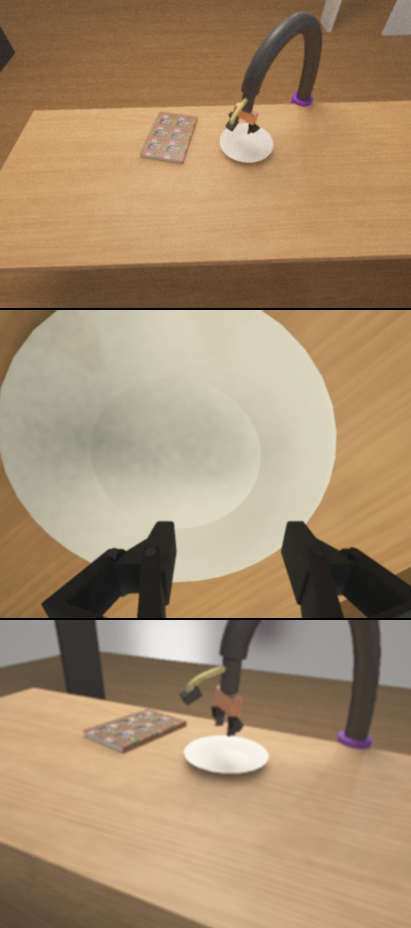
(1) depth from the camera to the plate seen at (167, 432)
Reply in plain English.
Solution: I'd say 16.0 cm.
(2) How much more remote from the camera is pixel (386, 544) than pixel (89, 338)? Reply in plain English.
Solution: Pixel (386, 544) is farther by 9.9 cm.
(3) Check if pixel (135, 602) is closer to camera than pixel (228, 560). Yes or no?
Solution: No
